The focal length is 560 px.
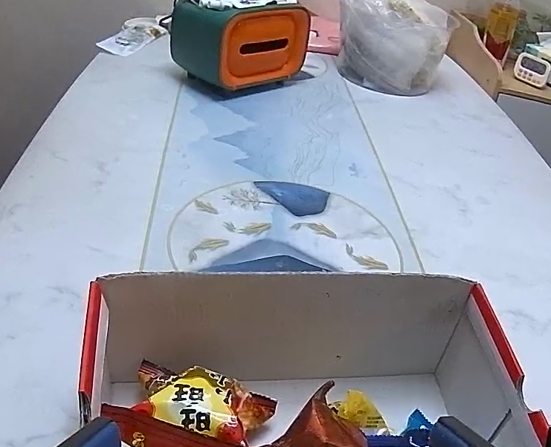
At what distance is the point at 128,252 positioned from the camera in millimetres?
549

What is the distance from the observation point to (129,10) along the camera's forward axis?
1.275 m

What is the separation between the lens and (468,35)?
3.935 feet

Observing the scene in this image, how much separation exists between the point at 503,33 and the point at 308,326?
1.011 m

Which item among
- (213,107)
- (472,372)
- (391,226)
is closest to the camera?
(472,372)

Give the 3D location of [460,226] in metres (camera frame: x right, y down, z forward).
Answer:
(0.229, 0.000, 0.667)

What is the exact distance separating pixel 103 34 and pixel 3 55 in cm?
28.6

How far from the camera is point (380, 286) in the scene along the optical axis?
39.8 centimetres

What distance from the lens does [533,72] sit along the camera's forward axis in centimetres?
111.6

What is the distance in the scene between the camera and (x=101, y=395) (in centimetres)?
31.8

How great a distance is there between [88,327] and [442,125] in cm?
75.1

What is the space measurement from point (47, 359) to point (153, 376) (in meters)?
0.107

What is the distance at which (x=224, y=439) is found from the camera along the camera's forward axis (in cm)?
32.3

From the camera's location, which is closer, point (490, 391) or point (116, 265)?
point (490, 391)

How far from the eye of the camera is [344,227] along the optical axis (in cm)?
62.9

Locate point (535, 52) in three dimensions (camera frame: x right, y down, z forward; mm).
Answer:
(598, -415, 1159)

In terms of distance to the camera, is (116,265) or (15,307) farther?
(116,265)

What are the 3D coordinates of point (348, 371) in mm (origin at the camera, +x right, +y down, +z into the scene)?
(60, 121, 444)

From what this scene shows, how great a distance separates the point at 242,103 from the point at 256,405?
0.588 m

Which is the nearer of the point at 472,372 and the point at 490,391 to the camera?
the point at 490,391

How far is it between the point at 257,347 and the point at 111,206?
0.937ft

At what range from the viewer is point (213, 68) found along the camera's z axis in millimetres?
841

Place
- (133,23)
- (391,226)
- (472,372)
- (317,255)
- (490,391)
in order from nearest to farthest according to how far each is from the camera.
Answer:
1. (490,391)
2. (472,372)
3. (317,255)
4. (391,226)
5. (133,23)
